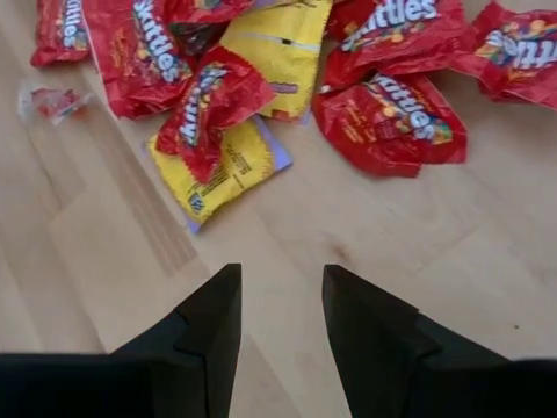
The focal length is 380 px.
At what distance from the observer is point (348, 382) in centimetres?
8.8

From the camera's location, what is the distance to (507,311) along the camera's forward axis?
195 millimetres

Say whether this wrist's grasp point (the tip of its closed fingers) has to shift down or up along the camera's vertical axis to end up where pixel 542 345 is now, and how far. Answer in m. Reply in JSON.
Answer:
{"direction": "down", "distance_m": 0.046}

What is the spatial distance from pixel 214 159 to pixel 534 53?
0.173 meters

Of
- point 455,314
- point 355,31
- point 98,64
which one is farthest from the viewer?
point 98,64

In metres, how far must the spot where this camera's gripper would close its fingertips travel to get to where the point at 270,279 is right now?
0.121

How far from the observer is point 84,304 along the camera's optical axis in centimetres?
25.9

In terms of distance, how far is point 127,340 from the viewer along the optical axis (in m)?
0.246

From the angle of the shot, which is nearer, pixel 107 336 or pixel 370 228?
pixel 370 228

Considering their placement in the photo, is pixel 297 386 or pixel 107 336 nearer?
pixel 297 386

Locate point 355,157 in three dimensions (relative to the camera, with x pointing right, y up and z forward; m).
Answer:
(0.043, 0.029, 0.217)

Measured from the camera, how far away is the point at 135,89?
250 millimetres

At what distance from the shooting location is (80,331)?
0.841 ft

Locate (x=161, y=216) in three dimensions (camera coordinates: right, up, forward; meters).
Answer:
(-0.081, -0.005, 0.255)

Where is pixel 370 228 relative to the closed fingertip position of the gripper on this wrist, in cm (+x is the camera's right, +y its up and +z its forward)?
(5.0, 0.8, 10.9)

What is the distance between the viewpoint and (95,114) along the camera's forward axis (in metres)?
0.288

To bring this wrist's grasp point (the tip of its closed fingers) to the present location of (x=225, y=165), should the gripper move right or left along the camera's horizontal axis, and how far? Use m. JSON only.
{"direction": "left", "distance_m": 0.036}

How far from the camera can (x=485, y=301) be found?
198mm

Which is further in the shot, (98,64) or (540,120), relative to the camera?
(98,64)

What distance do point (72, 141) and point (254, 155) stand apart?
160 millimetres

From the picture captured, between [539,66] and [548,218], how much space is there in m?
0.074

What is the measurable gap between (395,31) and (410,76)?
2.5 centimetres

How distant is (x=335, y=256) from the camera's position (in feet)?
0.726

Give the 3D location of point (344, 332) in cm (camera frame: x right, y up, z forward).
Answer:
(1.5, -2.9, 8.9)

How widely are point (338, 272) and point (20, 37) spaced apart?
15.13 inches

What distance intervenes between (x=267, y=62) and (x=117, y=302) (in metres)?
0.189

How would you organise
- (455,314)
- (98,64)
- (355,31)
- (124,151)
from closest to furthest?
(455,314), (355,31), (98,64), (124,151)
